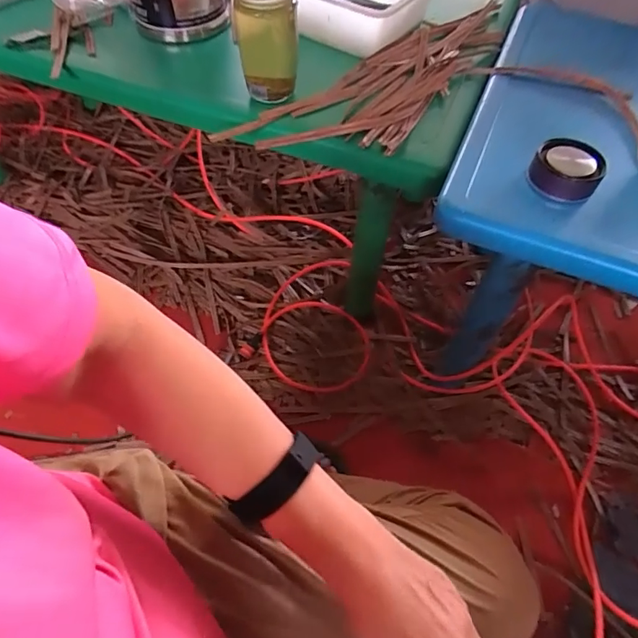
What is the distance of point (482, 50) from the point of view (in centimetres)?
75.4

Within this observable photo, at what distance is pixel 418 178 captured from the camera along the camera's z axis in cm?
60.8

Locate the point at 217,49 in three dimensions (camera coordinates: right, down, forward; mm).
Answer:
(-154, -411, 722)

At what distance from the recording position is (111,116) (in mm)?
1301

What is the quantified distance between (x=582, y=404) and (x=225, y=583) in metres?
0.829

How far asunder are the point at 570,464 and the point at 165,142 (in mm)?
1218

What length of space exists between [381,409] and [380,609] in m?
0.615

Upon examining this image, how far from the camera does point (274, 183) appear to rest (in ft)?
3.954

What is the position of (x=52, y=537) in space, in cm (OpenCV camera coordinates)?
(-11.4, 9.4, 20.3)

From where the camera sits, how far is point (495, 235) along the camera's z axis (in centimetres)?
53.3

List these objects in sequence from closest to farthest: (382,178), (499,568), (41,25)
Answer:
1. (499,568)
2. (382,178)
3. (41,25)

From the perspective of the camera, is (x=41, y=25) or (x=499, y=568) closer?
(x=499, y=568)

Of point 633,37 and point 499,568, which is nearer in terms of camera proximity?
point 499,568

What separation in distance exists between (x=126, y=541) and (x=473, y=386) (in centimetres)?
72.1

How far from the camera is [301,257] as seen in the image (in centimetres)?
110.8

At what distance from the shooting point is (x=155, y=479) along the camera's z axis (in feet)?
1.310

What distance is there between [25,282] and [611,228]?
566mm

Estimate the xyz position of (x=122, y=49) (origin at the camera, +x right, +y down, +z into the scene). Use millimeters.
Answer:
(-312, -428, 754)

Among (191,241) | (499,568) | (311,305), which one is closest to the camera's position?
(499,568)

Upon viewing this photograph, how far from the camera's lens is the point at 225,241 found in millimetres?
1117

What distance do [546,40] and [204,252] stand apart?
78.4 cm

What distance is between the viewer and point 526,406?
928 millimetres

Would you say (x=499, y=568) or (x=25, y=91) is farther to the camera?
(x=25, y=91)
